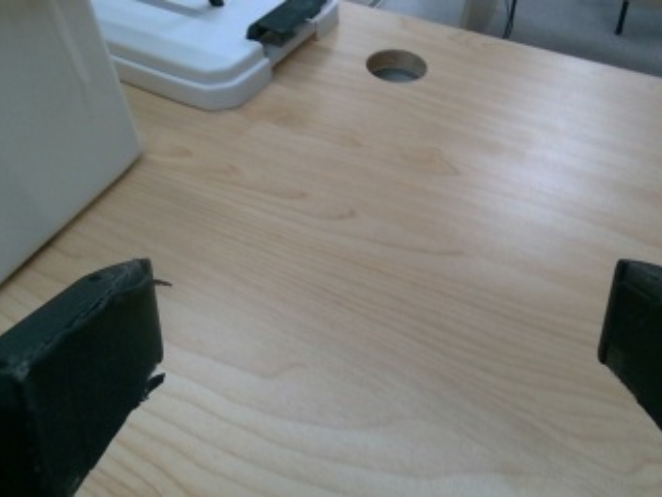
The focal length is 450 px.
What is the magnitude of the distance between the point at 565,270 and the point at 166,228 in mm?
221

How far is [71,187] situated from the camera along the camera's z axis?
0.24 m

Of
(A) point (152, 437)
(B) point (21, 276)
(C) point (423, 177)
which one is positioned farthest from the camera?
(C) point (423, 177)

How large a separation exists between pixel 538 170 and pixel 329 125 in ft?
0.47

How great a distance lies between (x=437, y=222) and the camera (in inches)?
10.23

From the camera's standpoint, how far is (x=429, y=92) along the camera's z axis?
340mm

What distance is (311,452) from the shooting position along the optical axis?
183 mm

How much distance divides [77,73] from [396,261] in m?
0.18

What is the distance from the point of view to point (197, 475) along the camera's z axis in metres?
0.18

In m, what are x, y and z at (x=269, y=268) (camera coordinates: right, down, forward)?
(-0.032, 0.010, 0.239)

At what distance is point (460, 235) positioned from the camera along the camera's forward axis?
0.834 feet

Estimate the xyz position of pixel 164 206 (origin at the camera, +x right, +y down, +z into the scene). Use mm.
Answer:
(-97, -25, 265)

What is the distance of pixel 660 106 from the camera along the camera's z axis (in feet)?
1.09

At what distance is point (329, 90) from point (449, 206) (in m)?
0.14

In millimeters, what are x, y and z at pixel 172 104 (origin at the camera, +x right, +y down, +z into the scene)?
(-114, -104, 326)

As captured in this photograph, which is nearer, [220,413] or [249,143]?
[220,413]

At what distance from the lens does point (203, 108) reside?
0.32 meters

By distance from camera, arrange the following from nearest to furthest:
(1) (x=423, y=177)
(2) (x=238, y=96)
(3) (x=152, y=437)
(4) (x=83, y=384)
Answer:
1. (4) (x=83, y=384)
2. (3) (x=152, y=437)
3. (1) (x=423, y=177)
4. (2) (x=238, y=96)

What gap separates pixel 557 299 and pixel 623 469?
0.08m

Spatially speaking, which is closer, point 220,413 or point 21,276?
point 220,413

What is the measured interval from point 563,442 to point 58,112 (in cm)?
27.5

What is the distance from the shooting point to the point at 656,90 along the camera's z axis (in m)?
0.35

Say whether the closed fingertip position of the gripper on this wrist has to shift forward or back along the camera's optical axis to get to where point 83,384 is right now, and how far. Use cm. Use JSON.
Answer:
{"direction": "back", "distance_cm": 4.6}

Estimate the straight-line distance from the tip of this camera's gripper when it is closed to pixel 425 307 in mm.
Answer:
121

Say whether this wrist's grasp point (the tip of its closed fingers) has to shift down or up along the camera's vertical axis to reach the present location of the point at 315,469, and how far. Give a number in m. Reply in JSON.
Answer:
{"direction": "down", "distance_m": 0.082}

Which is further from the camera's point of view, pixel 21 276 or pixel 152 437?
pixel 21 276

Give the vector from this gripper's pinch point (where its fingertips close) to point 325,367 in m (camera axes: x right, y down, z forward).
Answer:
(-0.014, 0.048, 0.093)
